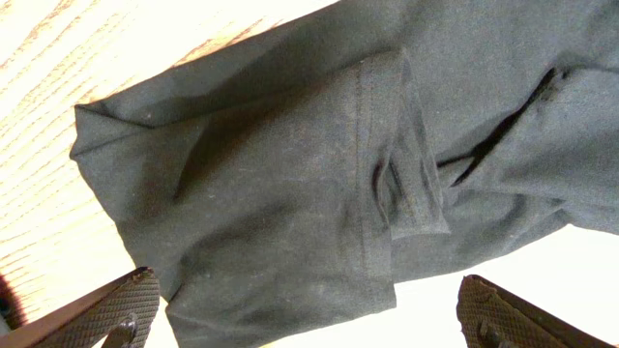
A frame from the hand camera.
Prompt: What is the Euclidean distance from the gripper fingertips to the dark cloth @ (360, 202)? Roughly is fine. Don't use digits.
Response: eleven centimetres

